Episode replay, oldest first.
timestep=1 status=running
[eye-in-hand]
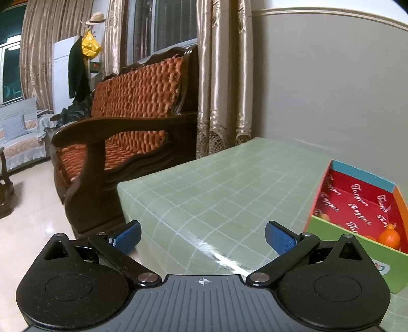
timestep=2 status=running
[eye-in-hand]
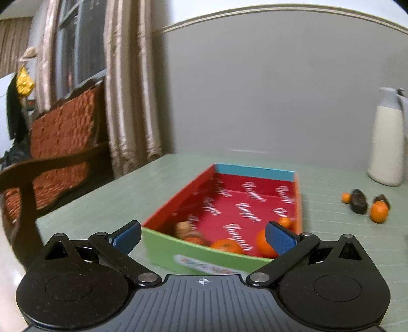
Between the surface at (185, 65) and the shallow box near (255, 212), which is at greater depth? surface at (185, 65)
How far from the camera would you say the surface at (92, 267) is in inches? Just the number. 2.3
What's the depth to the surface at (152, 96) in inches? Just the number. 26.4
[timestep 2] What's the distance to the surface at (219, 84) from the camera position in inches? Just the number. 23.9
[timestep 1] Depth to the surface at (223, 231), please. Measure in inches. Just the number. 9.1
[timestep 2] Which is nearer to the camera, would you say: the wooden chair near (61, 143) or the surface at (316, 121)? surface at (316, 121)
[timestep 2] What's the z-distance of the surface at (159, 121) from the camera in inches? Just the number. 30.4
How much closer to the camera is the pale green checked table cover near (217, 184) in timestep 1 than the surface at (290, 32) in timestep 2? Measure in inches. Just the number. 3.4
